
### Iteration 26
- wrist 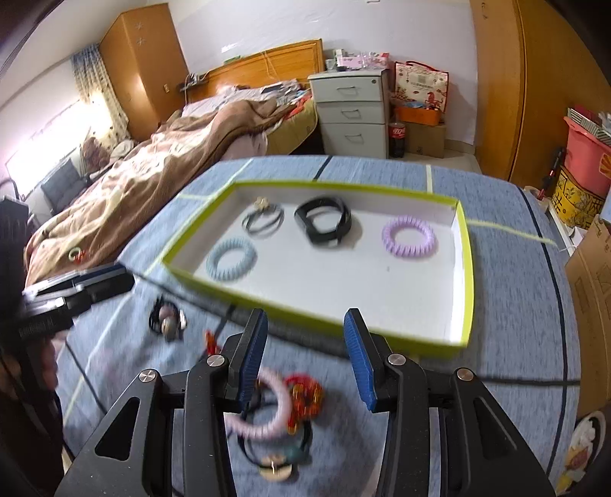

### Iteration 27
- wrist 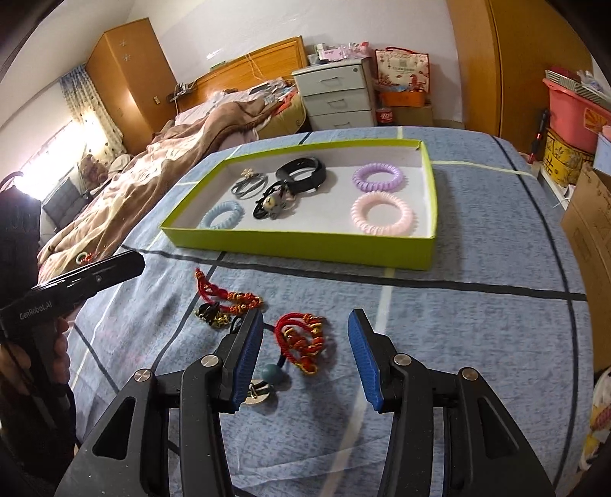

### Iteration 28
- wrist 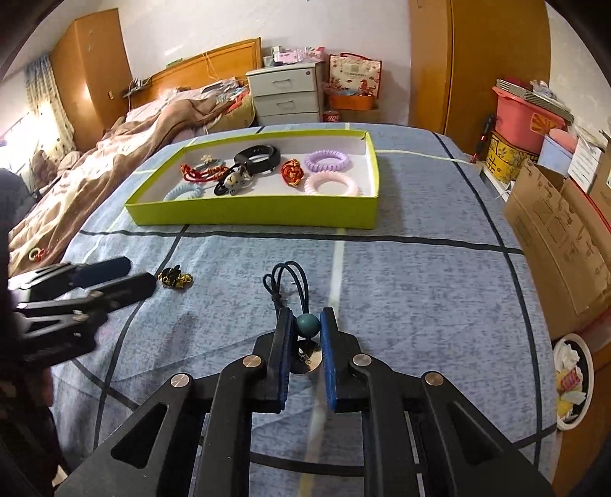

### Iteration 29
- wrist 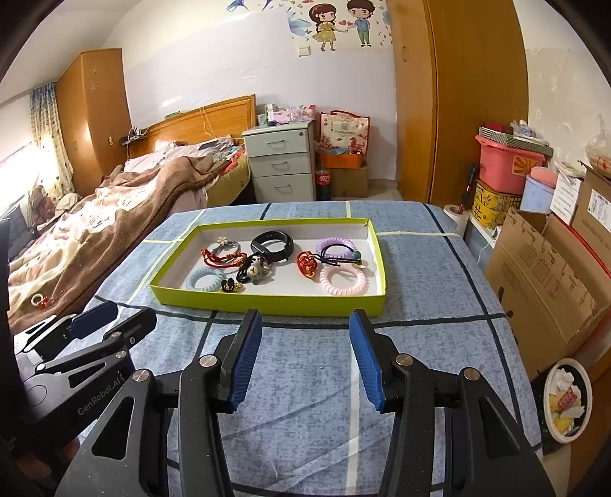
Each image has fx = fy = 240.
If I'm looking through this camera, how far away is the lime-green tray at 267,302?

22.9 centimeters or so.

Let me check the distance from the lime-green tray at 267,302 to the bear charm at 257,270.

Approximately 6.0 centimeters.

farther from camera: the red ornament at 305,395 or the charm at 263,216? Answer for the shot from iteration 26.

Farther: the charm

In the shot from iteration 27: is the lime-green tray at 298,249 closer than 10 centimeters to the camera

no

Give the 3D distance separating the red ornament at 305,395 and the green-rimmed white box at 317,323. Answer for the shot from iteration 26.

Around 4.9 centimeters.

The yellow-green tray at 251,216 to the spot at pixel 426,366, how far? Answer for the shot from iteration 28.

Straight line: 17.6 centimeters.

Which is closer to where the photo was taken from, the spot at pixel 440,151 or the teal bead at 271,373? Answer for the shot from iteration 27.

The teal bead at 271,373 is closer.

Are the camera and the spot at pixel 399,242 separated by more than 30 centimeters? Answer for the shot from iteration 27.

no

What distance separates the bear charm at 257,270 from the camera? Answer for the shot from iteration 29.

27.8 centimeters, roughly.

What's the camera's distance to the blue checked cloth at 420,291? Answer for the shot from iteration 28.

The depth is 14.7 centimeters.

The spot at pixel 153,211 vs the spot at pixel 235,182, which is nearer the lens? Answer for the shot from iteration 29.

The spot at pixel 153,211 is nearer.

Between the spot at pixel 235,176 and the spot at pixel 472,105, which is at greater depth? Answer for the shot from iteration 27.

That's the spot at pixel 472,105.

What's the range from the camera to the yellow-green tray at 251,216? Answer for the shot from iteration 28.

The yellow-green tray at 251,216 sits about 19.9 centimeters away.

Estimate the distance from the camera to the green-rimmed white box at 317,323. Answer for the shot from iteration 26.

Roughly 15.2 centimeters.

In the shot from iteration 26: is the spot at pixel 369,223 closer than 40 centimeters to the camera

yes

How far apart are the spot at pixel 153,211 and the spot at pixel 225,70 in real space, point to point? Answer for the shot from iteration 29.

That's roughly 148.8 centimeters.

